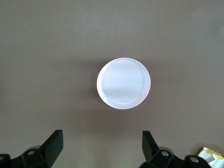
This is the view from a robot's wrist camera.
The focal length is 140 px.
[request] From fingertips to the pale pink plate at <123, 83>, what's the distance? A rough figure will do.
[reply] Approx. 33cm
